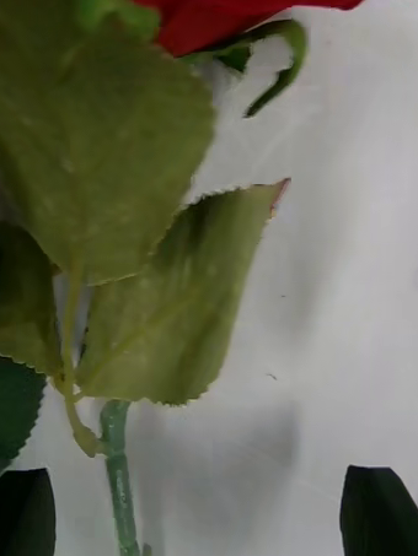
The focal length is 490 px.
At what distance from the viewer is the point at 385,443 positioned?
0.447ft

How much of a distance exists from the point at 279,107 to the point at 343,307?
0.051 metres

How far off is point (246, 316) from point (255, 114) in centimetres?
4.8

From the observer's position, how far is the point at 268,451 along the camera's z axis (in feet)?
0.439

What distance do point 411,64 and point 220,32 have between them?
0.142 ft

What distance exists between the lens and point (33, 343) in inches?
4.15

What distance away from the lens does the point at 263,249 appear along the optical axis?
0.115m

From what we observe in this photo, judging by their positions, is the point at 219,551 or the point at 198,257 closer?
the point at 198,257

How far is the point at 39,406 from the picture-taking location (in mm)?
124

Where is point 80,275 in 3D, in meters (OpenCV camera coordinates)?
(-0.023, 0.000, 0.085)

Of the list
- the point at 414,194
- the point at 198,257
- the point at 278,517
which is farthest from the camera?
the point at 278,517

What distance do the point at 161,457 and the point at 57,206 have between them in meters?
0.081

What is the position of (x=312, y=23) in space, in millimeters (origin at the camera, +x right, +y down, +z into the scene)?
(22, -54, 100)

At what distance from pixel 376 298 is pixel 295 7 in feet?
0.230

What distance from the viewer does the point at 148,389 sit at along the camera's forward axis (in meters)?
0.097

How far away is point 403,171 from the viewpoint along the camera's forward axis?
0.112m

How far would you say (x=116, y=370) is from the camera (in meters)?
0.098

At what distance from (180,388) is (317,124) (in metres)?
0.064

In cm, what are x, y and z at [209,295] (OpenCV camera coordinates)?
(0.0, 0.3, 8.4)

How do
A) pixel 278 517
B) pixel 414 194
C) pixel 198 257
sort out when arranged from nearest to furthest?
pixel 198 257 < pixel 414 194 < pixel 278 517

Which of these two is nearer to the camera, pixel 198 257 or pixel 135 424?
pixel 198 257

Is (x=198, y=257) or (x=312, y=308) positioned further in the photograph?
(x=312, y=308)

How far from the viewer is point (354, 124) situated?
0.107m
